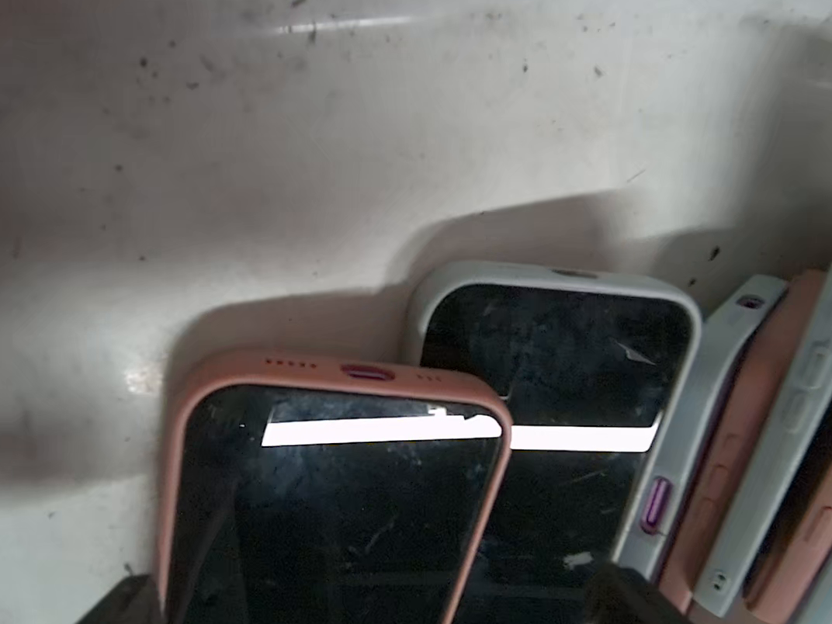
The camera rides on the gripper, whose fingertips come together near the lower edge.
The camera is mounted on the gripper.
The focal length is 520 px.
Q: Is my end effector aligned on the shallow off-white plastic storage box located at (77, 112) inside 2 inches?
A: No.
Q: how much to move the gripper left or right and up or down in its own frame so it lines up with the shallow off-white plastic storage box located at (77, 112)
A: The gripper should go 4.7 centimetres to the left and 7.6 centimetres up.
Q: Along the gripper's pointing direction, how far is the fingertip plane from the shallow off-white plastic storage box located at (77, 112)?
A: 2.2 centimetres in the pointing direction.
